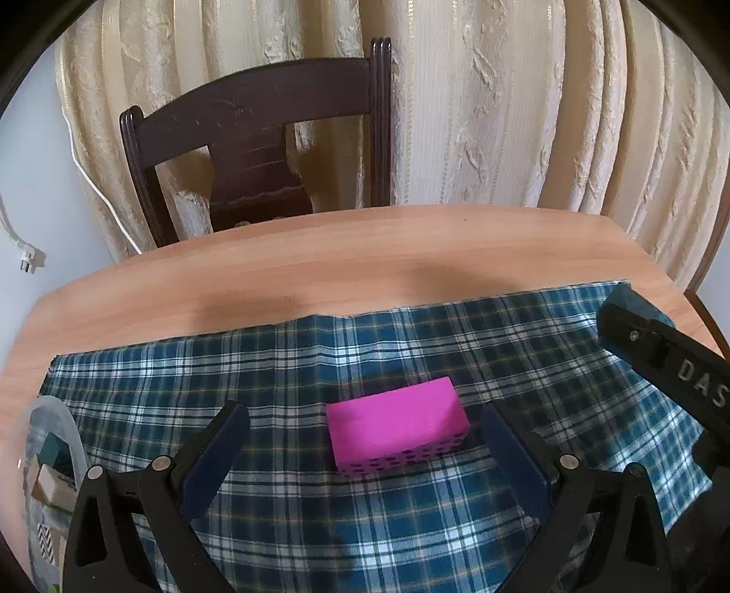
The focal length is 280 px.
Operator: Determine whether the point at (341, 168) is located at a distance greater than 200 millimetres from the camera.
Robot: yes
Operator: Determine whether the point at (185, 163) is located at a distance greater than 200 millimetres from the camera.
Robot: yes
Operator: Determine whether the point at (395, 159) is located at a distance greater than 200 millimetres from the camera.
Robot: yes
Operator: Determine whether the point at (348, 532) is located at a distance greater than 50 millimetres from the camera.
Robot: yes
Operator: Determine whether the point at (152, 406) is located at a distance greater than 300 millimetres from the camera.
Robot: no
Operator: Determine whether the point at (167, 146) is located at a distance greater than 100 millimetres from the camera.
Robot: yes
